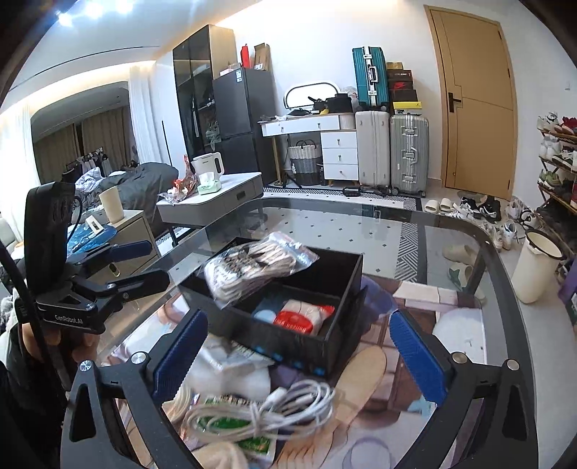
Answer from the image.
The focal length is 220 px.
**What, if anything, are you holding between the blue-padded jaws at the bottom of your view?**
You aren't holding anything, as the blue-padded jaws are open and empty.

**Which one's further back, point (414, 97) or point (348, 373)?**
point (414, 97)

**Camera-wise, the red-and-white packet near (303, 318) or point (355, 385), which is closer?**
point (355, 385)

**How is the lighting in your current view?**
Bright and clear

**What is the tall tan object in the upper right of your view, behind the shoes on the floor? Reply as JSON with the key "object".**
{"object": "door"}

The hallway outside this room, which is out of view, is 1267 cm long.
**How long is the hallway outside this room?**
The hallway outside this room is 1267 cm long.

